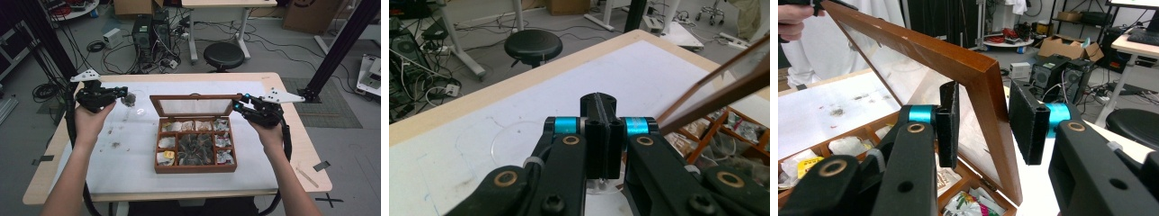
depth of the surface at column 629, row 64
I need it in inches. Approximately 21.1 in.
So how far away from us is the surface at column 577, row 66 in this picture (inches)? Approximately 19.7 in.
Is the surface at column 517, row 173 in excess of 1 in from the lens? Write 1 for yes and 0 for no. 1
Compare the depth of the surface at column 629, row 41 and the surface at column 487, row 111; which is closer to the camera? The surface at column 487, row 111.
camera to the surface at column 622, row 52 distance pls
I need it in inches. Approximately 22.7 in.
